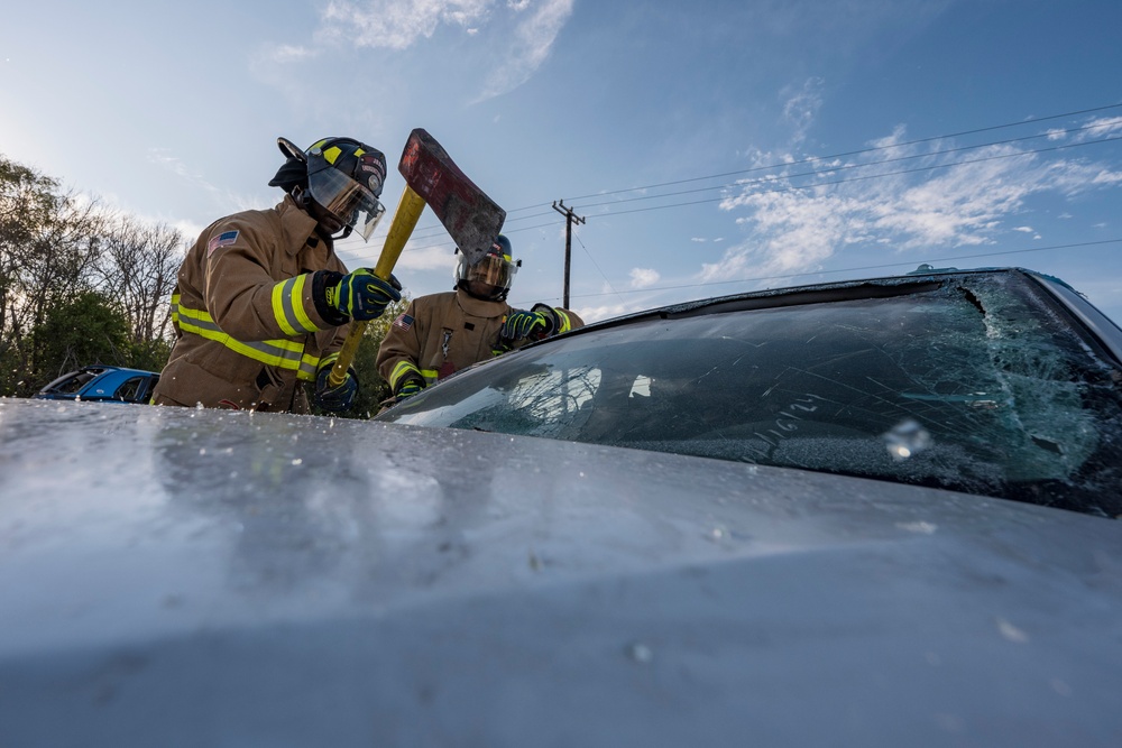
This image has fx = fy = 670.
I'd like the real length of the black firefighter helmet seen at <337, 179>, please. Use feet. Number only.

1.3

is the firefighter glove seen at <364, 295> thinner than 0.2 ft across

No

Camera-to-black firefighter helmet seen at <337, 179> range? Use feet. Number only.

6.8

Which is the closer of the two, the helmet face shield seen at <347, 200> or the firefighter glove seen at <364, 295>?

firefighter glove

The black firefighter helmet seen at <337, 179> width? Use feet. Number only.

0.8

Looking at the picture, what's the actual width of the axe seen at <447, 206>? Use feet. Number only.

0.8

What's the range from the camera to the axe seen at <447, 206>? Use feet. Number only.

5.5

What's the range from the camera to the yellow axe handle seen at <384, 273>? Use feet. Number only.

5.8

